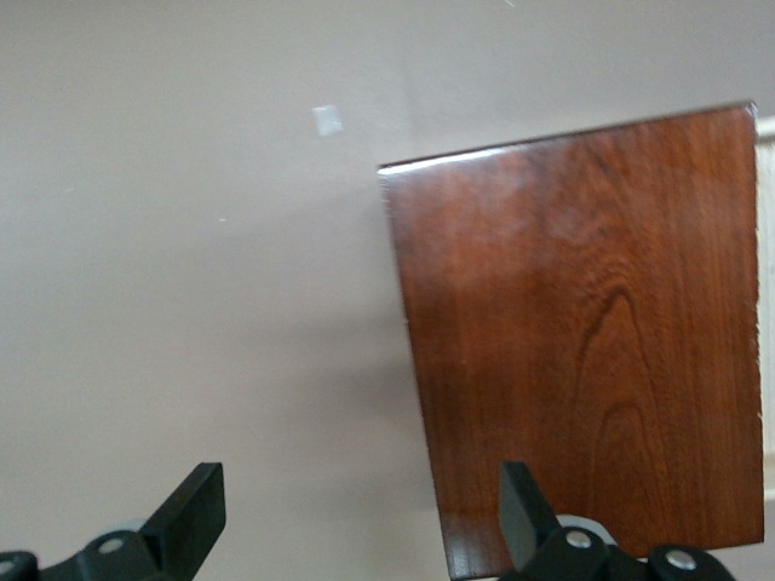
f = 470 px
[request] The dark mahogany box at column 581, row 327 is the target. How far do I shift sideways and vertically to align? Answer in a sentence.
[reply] You point straight at the dark mahogany box at column 581, row 327 after moving 0.151 m right and 0.023 m up.
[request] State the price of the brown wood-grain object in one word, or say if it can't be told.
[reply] Unknown
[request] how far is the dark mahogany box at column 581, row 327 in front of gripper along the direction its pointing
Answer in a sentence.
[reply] For the fingertips to be even with the dark mahogany box at column 581, row 327, the arm must advance 0.184 m.
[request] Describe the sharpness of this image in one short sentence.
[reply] The image is slightly soft and blurry.
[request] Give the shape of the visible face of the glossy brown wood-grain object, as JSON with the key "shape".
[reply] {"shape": "quadrilateral"}
